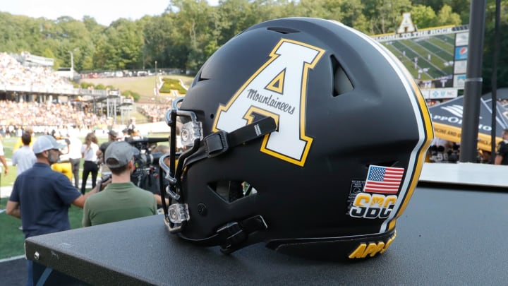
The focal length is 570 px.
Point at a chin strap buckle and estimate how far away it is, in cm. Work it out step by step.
Pixel: (239, 233)
Edge pixels: (220, 244), (262, 219)
Apparent span = √((262 - 220)² + (244 - 219)²) = 49 px
Physical span ≈ 5.1 cm
Distance = focal length · physical span / apparent span = 570 · 5.1 / 49 = 59.3 cm
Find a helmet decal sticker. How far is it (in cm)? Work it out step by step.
Pixel: (276, 101)
Edge pixels: (262, 150), (293, 40)
Apparent span = √((293 - 262)² + (150 - 40)²) = 114 px
Physical span ≈ 11.7 cm
Distance = focal length · physical span / apparent span = 570 · 11.7 / 114 = 58.5 cm
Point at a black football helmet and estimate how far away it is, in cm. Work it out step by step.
Pixel: (297, 143)
Edge pixels: (161, 191), (424, 100)
Apparent span = √((424 - 161)² + (191 - 100)²) = 278 px
Physical span ≈ 28.2 cm
Distance = focal length · physical span / apparent span = 570 · 28.2 / 278 = 57.8 cm
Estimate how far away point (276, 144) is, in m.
0.57
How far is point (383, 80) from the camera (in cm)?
56.4
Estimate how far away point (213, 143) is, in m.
0.59
